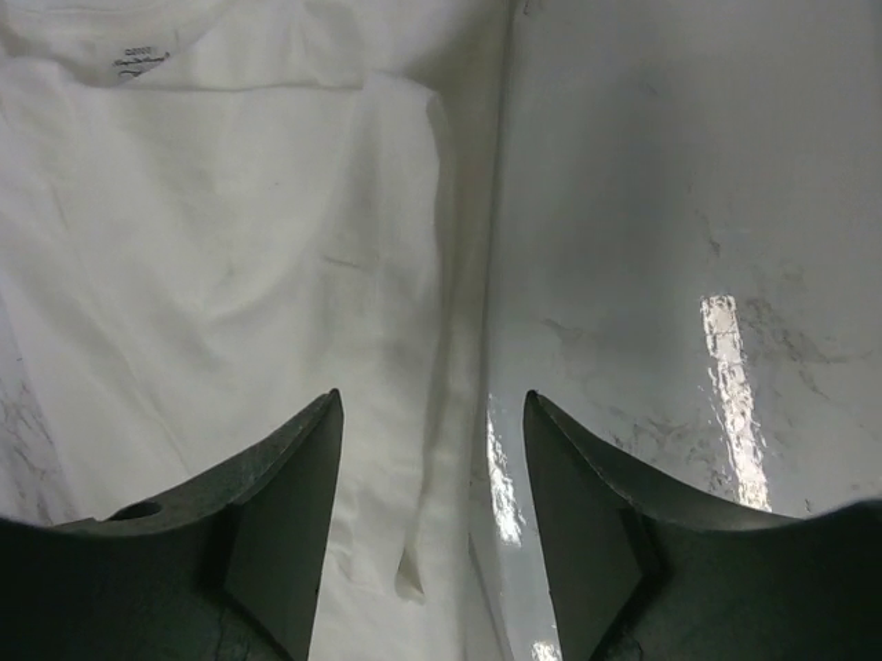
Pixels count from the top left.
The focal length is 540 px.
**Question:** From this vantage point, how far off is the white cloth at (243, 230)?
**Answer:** 198 mm

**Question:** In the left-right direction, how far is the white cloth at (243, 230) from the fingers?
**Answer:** 70 mm to the left

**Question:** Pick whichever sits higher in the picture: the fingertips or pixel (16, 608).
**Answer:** the fingertips

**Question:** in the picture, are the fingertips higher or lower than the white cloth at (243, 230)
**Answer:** lower

